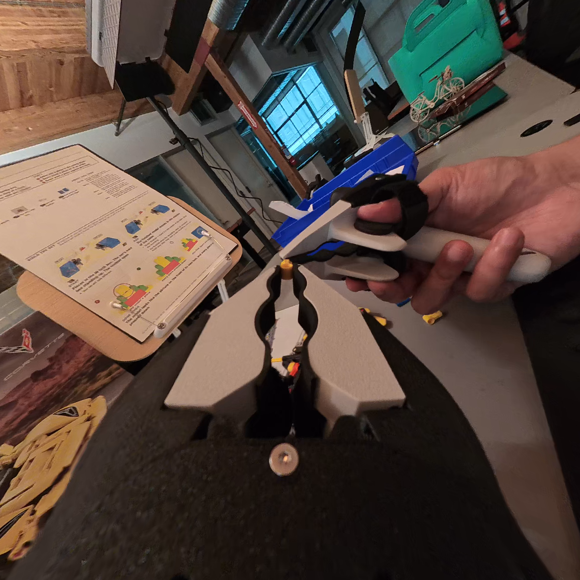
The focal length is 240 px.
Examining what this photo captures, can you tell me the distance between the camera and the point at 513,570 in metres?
0.037

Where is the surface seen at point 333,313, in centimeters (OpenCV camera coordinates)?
(1.7, 0.9, 9.6)

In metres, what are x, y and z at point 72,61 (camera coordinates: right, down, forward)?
(-2.630, -2.772, 2.948)

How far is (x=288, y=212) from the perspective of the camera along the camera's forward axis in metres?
0.505

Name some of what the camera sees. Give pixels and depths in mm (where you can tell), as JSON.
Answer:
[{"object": "blue bin", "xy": [325, 196]}, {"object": "grey table", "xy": [470, 376], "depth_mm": 179}, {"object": "small yellow peg", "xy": [286, 271], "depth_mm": 135}, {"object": "wooden board", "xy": [66, 320]}]

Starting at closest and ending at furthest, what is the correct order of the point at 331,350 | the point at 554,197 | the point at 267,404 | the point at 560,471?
the point at 331,350, the point at 560,471, the point at 554,197, the point at 267,404

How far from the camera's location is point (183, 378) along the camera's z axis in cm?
7.0

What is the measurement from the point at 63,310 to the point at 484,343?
54.2 cm

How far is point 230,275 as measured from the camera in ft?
13.551

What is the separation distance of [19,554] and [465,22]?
5.272 feet

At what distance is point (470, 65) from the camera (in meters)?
0.899

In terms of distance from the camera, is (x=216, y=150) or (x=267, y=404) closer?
(x=267, y=404)

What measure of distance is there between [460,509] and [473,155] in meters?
0.582

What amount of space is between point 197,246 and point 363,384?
52.1 cm

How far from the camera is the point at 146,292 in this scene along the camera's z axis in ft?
1.440

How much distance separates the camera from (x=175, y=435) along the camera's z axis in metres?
0.057

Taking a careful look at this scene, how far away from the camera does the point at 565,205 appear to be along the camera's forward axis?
0.151 metres

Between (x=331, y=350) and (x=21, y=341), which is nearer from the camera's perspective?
(x=331, y=350)
